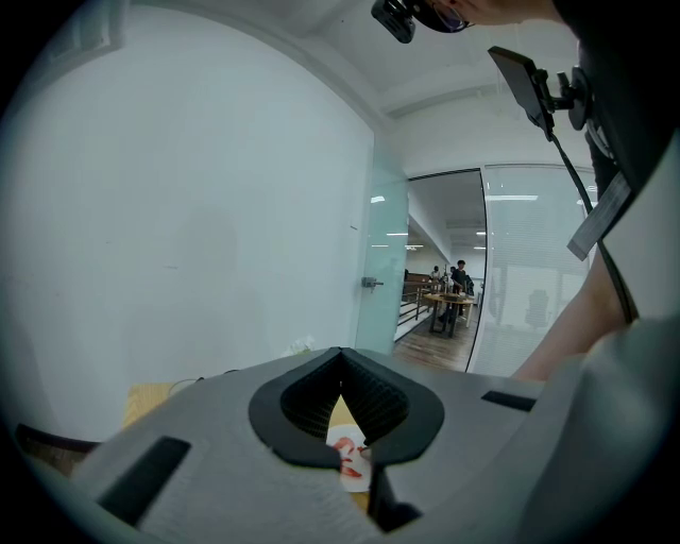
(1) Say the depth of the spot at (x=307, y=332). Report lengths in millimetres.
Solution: 953 millimetres
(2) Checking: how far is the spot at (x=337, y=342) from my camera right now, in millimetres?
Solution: 1167 millimetres
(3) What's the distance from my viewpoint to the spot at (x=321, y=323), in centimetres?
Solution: 103.2 centimetres
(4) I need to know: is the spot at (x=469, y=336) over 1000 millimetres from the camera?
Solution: Yes
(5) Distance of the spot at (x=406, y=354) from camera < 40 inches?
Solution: No
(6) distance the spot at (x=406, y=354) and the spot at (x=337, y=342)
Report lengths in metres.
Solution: 1.450 metres
